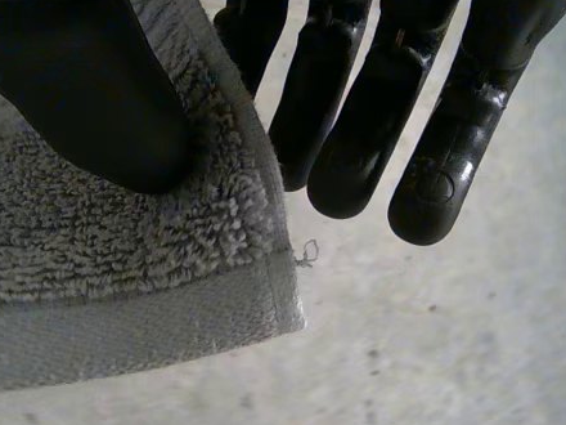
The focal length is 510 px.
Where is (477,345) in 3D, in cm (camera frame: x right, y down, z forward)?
(28.8, 19.7, 75.1)

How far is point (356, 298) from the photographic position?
25.68 inches

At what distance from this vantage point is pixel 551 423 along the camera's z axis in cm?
80.0

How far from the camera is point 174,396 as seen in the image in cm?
50.5

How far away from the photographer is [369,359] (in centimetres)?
64.2

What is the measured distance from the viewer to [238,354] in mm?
549

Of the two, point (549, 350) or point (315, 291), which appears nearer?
point (315, 291)

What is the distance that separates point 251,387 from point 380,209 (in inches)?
11.89

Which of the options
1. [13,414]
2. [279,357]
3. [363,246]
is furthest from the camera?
[363,246]

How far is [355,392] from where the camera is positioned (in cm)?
62.1

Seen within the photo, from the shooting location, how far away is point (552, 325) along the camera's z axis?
853 mm

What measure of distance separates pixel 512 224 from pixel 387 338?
0.341m

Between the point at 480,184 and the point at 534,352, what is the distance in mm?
282

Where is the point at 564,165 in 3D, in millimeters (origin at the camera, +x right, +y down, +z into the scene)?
(531, -88, 973)

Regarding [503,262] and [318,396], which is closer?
[318,396]

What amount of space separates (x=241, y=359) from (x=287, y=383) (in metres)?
0.066

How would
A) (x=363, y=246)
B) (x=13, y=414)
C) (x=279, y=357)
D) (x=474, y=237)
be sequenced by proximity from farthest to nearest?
(x=474, y=237) → (x=363, y=246) → (x=279, y=357) → (x=13, y=414)

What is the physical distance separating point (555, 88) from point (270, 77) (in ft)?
2.185

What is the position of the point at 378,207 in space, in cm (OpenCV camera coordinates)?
(13.2, -0.6, 70.6)

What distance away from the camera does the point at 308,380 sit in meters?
0.589

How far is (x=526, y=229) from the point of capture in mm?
872

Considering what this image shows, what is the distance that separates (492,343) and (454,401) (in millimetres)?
120
